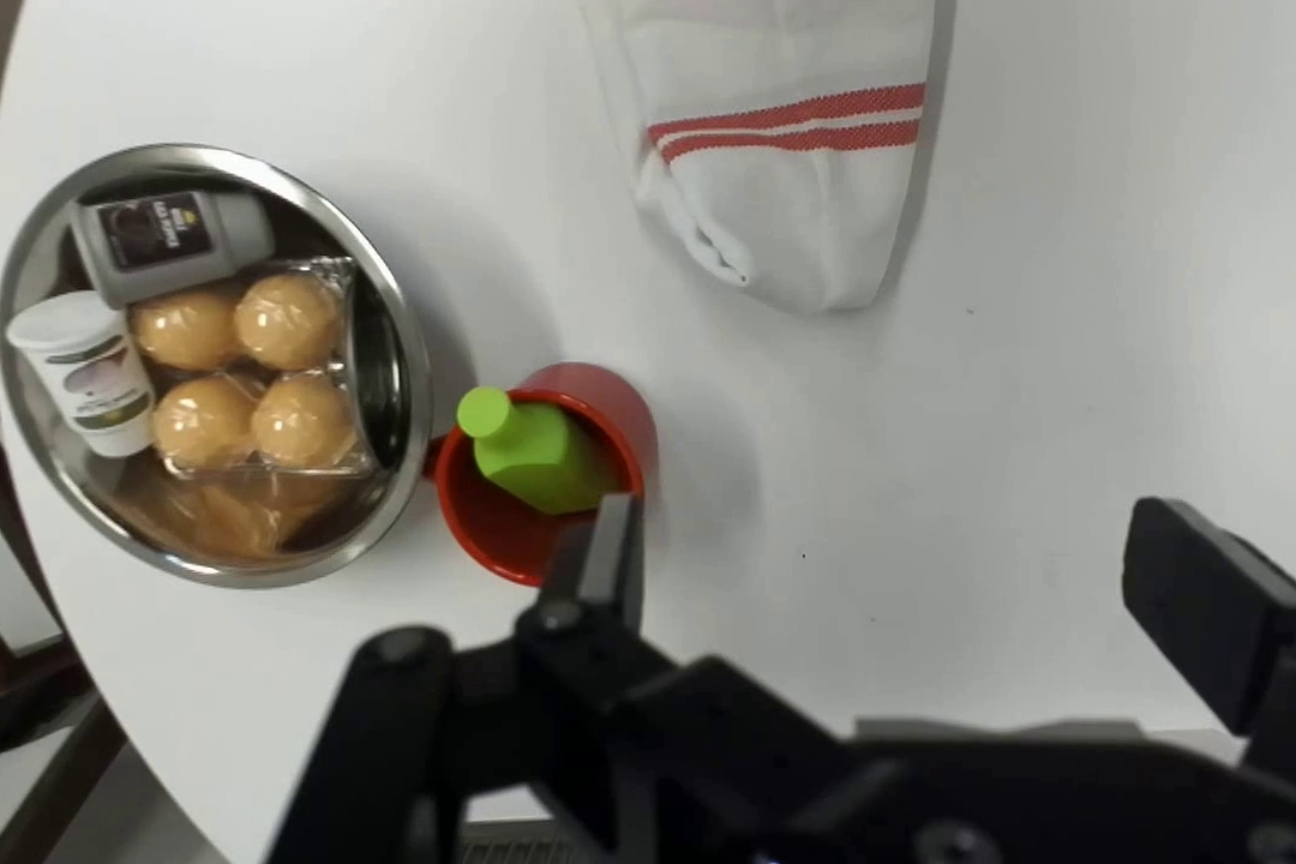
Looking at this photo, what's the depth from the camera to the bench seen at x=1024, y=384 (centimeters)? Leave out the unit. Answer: 42
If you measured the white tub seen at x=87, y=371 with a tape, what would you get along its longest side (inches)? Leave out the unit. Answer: 3
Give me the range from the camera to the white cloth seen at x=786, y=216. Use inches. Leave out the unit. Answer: 14
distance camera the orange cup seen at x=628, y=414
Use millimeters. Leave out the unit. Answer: 404
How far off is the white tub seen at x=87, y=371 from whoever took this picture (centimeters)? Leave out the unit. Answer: 41
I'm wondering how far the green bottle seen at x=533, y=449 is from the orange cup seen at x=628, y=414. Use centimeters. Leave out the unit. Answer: 5
